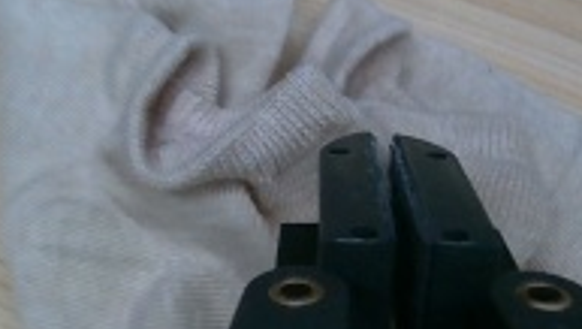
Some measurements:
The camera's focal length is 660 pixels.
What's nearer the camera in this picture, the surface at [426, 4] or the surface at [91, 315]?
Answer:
the surface at [91, 315]
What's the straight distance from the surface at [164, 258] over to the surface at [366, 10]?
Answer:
7.9 cm
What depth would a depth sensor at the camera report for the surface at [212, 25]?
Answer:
12.6 cm
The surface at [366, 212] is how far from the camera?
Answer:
8.2 cm
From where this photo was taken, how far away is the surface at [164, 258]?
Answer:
9.6 cm
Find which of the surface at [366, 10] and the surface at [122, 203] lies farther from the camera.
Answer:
the surface at [366, 10]
